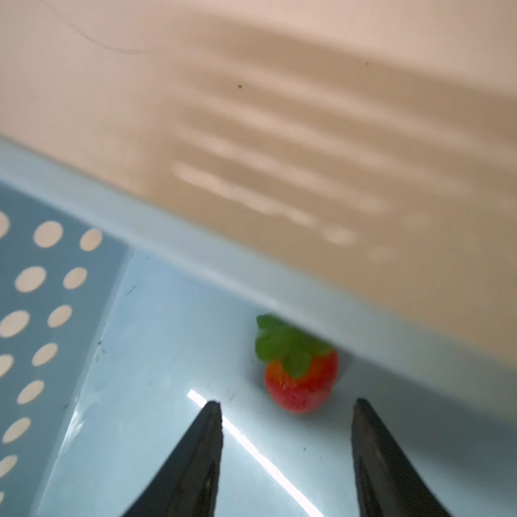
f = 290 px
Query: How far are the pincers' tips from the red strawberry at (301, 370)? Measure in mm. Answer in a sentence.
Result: Measured from the fingertips, the red strawberry at (301, 370) is 17 millimeters away.
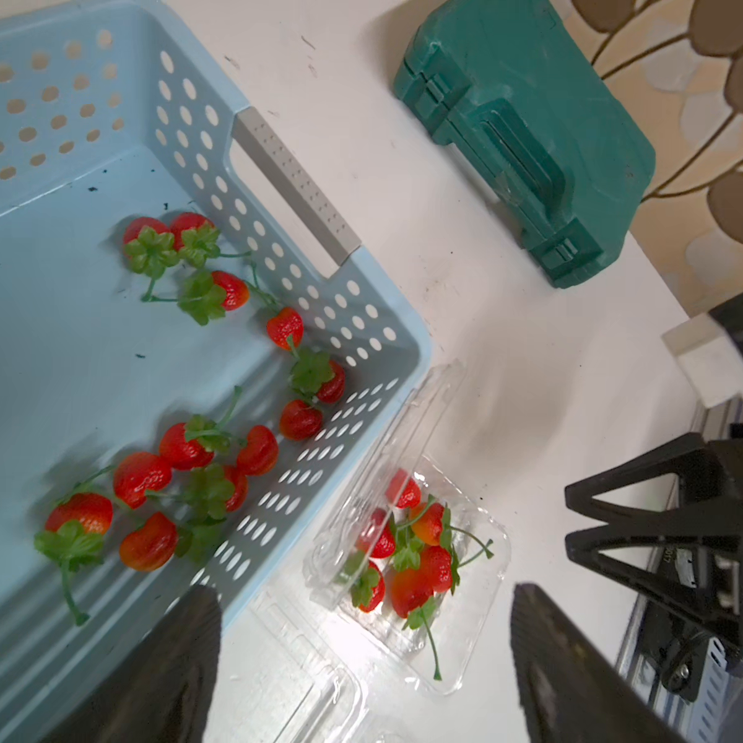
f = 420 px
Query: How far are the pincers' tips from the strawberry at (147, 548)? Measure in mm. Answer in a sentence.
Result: Measured from the fingertips, the strawberry at (147, 548) is 146 millimeters away.
